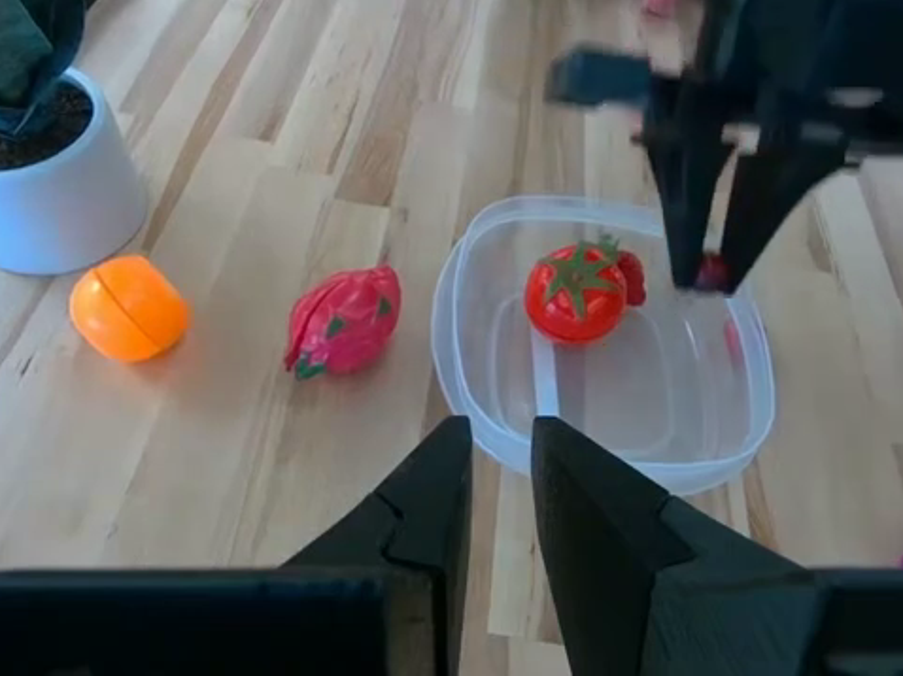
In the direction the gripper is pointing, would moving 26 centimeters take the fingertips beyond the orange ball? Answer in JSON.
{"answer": true}

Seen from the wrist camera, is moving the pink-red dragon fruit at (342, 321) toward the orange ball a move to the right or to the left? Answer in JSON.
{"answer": "left"}

